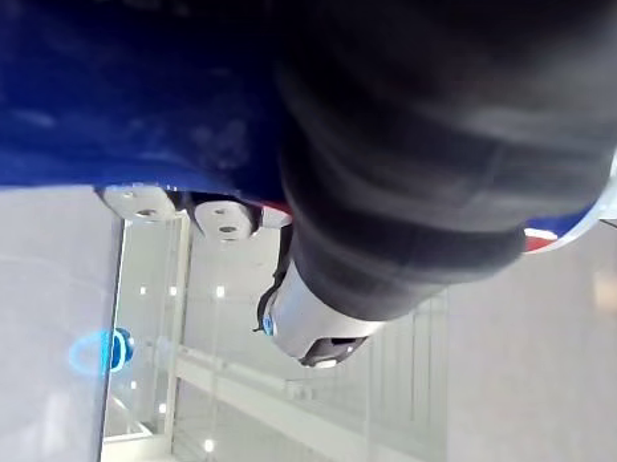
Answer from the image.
Q: Point (230, 214) or point (392, 236): which one is farther away from the camera?
A: point (230, 214)
Q: What depth does the camera see the blue tube at pixel (44, 85) at? Measure in centimetres. Round it. Just the number.
A: 5
Q: Guess how far point (89, 126) is from the lens. Measure in centimetres. Round it. Just the number.
A: 6
Q: Can you tell how far point (20, 270) is from the camera? Measure in centimetres. Round it. Just the number.
A: 36
